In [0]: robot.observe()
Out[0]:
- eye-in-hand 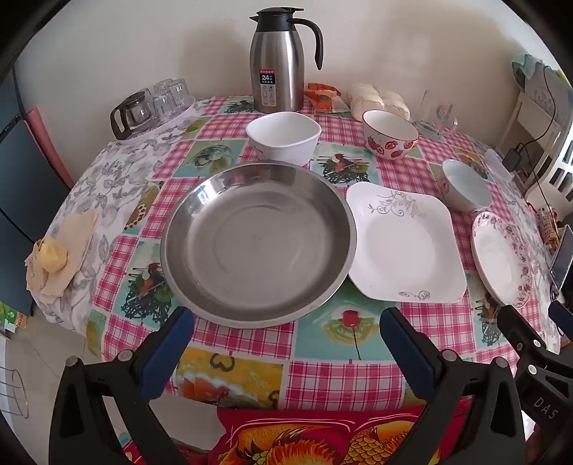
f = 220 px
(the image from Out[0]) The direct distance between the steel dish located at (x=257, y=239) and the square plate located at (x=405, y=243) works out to 20.0 cm.
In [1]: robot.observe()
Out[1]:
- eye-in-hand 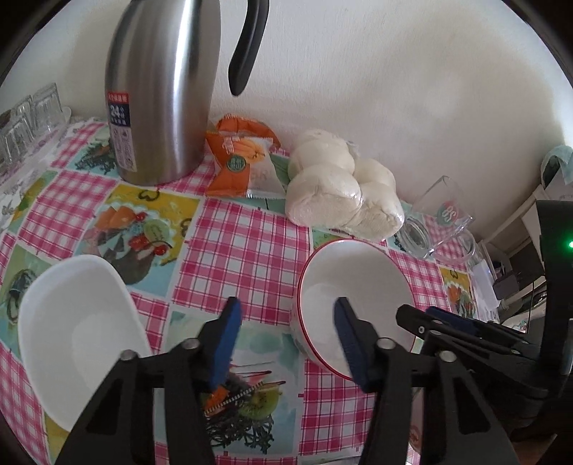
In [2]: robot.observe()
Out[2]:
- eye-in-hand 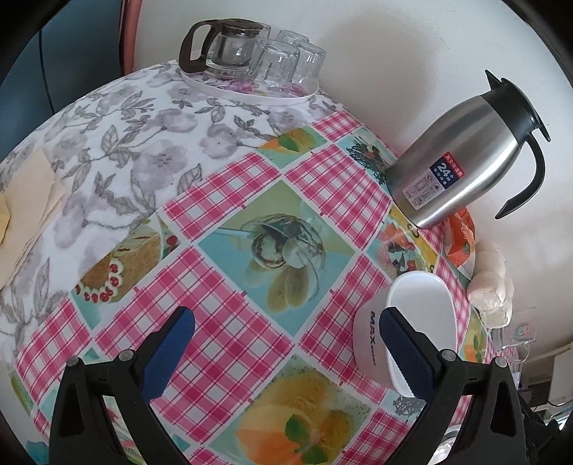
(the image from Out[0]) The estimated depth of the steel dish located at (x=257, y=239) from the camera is 28.2 cm.
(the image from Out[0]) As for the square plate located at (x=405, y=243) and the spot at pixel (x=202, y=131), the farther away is the spot at pixel (x=202, y=131).
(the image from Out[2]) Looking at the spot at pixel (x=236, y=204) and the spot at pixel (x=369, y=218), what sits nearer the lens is the spot at pixel (x=236, y=204).
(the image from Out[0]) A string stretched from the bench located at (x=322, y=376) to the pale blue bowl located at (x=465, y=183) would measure 40.9 cm.
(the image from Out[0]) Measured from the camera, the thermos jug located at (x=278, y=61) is 35.2 cm away.
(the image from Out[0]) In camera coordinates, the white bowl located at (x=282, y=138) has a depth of 37.5 cm.
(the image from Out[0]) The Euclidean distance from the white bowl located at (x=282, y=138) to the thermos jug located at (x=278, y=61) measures 20.2 cm.
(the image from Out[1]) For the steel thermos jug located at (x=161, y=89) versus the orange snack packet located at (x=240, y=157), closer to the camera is the steel thermos jug.
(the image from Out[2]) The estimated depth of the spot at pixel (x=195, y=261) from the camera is 17.6 cm.
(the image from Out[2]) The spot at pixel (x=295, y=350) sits 17.5 cm from the camera.
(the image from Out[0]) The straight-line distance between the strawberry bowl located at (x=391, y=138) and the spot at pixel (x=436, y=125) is 25.7 cm.
